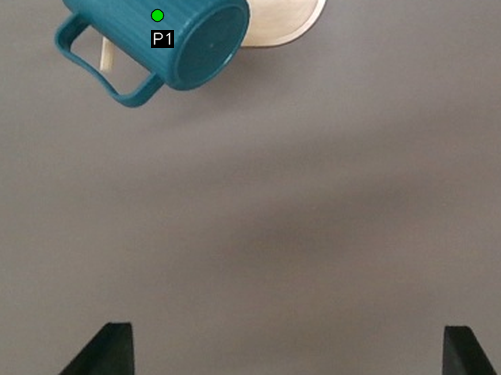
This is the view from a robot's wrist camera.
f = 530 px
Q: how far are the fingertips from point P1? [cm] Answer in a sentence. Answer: I'd put it at 21.9 cm.
